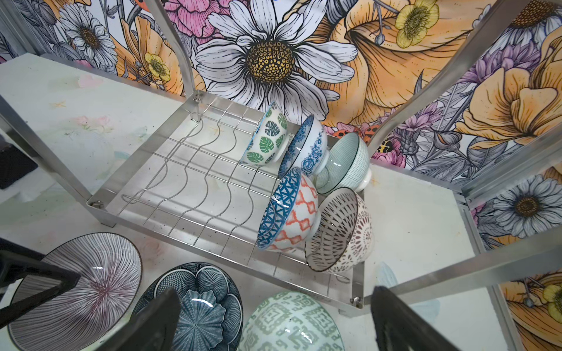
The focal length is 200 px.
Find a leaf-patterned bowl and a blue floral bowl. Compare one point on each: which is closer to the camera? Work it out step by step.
Leaf-patterned bowl: at (270, 138), depth ≈ 30.7 cm
Blue floral bowl: at (211, 317), depth ≈ 24.3 cm
Compare the depths: 24.3 < 30.7
Closer: blue floral bowl
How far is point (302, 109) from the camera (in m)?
0.471
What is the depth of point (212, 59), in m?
0.436
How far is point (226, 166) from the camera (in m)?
0.399
